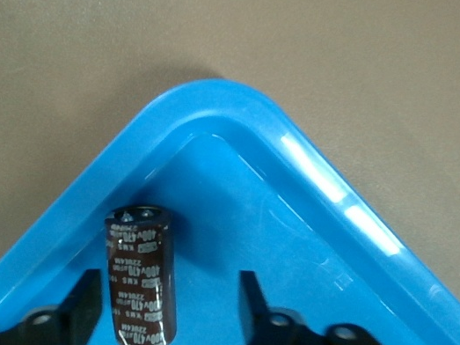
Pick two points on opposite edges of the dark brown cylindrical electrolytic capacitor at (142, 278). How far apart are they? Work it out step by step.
True size: about 2.6 cm
Opposite edges: (110, 281), (172, 277)
Size in pixels = sqrt((172 - 110)^2 + (281 - 277)^2) = 62 px
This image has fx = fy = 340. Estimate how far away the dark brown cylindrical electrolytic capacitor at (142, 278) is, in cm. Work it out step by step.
Depth = focal length * true size / size in pixels = 340 * 2.6 / 62 = 14.3 cm
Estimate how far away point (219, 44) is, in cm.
15.1
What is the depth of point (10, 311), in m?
0.158
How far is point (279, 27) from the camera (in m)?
0.149
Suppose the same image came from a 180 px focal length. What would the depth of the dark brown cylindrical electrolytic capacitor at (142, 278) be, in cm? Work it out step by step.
Depth = focal length * true size / size in pixels = 180 * 2.6 / 62 = 7.5 cm
